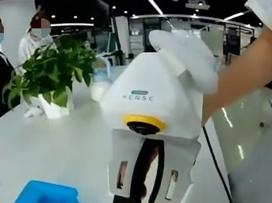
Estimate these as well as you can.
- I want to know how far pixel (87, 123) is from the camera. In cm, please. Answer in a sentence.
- Along the camera's viewing axis, pixel (87, 123) is 56.5 centimeters out.
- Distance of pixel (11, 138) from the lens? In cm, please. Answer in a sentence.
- Pixel (11, 138) is at a depth of 52.2 centimeters.
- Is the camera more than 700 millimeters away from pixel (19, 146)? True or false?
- false
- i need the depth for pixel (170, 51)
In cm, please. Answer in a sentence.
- Measured from the camera, pixel (170, 51) is 12.3 centimeters away.
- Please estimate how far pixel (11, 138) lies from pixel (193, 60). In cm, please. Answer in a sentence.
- Pixel (11, 138) and pixel (193, 60) are 68.7 centimeters apart.
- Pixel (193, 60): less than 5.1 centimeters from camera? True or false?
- false
